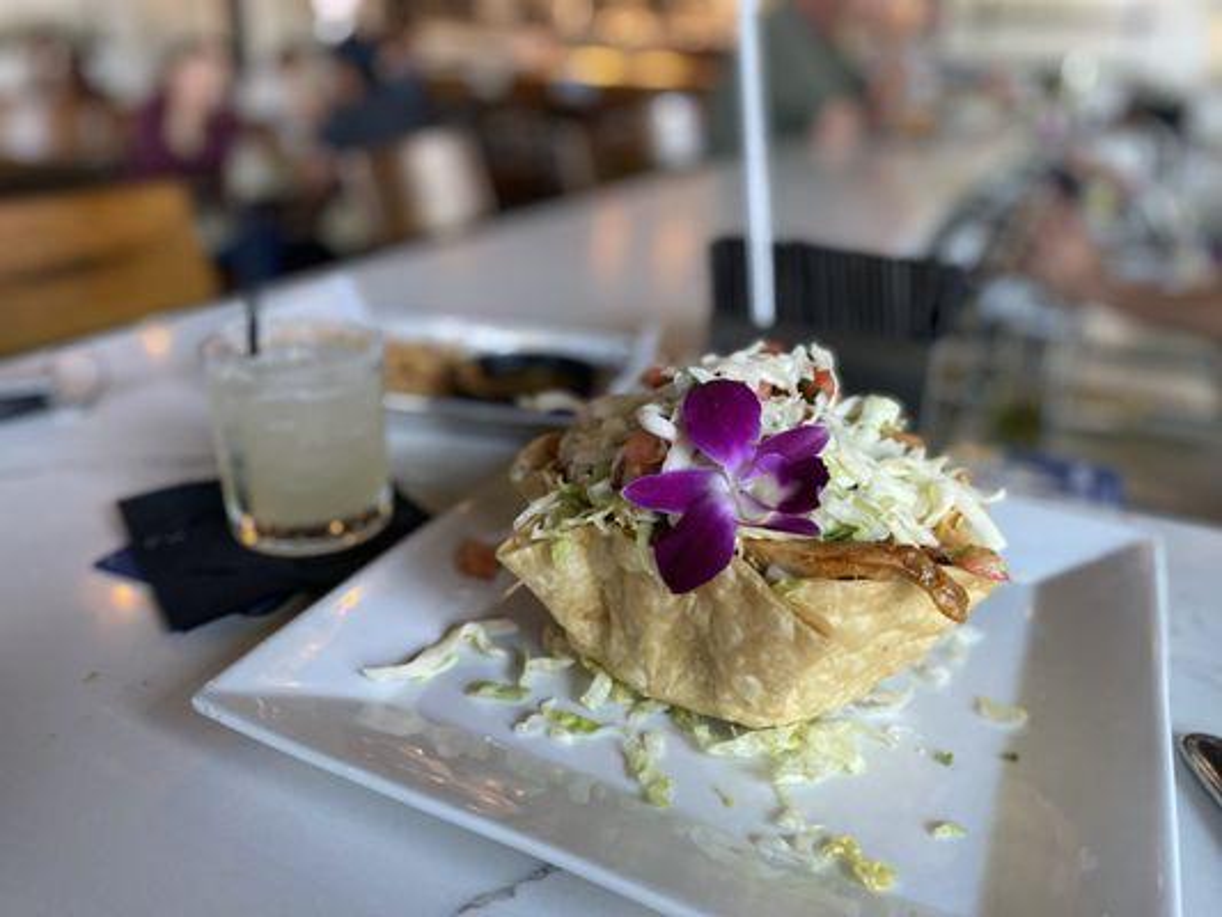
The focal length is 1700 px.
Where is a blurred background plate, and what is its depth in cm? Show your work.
Pixel: (507, 349)
Edges: (388, 372), (656, 356)
Apparent span = sqrt((656 - 388)**2 + (372 - 356)**2) = 268 px
Actual span ~ 15.6 cm
Distance = focal length * actual span / apparent span = 1700 * 15.6 / 268 = 99.0 cm
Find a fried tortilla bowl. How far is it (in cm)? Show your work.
Pixel: (741, 617)
Edges: (503, 562), (966, 617)
Apparent span = sqrt((966 - 503)**2 + (617 - 562)**2) = 466 px
Actual span ~ 16.4 cm
Distance = focal length * actual span / apparent span = 1700 * 16.4 / 466 = 59.8 cm
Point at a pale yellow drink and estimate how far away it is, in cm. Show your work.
Pixel: (301, 439)
Edges: (290, 326), (312, 553)
Apparent span = sqrt((312 - 290)**2 + (553 - 326)**2) = 228 px
Actual span ~ 9.9 cm
Distance = focal length * actual span / apparent span = 1700 * 9.9 / 228 = 73.8 cm
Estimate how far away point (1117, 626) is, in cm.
67.3
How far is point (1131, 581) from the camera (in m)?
0.698
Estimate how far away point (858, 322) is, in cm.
83.9
